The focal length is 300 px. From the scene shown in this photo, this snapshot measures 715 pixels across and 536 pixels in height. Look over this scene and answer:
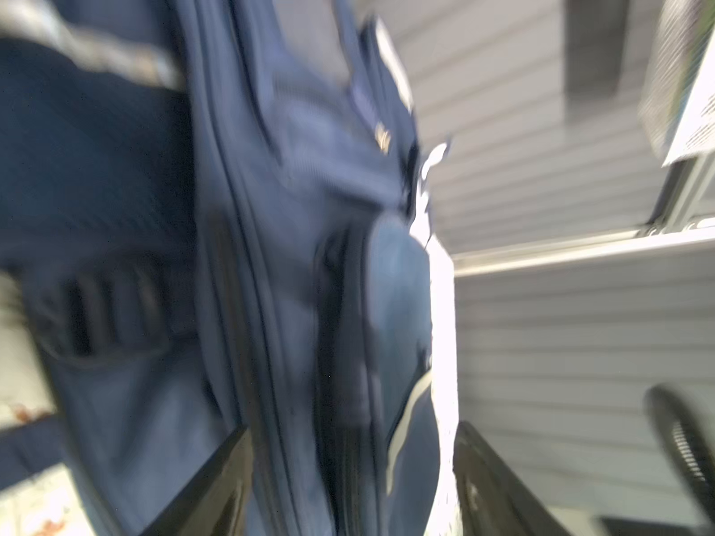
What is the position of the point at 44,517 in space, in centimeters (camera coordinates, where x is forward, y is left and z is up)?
(13.2, 14.2, -10.5)

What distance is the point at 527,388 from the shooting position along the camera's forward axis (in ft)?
2.261

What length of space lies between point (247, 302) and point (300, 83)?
11.5 cm

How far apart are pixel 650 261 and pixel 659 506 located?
432 millimetres

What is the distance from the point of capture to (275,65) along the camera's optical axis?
5.86 inches

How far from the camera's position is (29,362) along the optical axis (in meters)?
0.135

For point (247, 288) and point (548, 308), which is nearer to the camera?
point (247, 288)

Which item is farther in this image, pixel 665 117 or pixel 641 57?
pixel 641 57

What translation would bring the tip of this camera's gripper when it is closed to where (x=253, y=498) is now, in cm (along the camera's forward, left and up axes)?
(3.8, 4.3, -4.5)

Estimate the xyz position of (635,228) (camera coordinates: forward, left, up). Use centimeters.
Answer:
(67.2, -61.0, 8.1)

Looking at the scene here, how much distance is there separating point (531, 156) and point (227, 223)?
1.876 feet

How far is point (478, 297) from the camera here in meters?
0.829

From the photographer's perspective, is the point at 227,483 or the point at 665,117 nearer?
the point at 227,483

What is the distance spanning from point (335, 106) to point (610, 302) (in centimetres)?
75.7

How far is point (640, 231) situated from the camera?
66.6 cm

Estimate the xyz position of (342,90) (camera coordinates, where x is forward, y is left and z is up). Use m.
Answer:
(0.215, 0.011, 0.119)

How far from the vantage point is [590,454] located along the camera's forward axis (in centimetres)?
59.4

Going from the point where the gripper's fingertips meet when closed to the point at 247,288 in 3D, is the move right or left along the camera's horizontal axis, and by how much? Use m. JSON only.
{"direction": "left", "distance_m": 0.045}

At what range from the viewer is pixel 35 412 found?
0.441 feet

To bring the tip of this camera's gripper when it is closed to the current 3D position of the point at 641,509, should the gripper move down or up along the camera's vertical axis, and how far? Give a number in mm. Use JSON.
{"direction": "down", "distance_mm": 340}

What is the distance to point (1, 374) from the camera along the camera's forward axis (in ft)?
0.417

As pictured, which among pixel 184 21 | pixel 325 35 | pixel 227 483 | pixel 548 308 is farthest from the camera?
pixel 548 308

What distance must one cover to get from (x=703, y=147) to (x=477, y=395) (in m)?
0.581

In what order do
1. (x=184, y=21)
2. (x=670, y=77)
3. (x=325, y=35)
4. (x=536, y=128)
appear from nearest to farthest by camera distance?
1. (x=184, y=21)
2. (x=325, y=35)
3. (x=670, y=77)
4. (x=536, y=128)

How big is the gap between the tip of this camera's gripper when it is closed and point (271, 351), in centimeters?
5.5

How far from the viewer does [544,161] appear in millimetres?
544

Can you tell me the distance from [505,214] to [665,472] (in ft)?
1.679
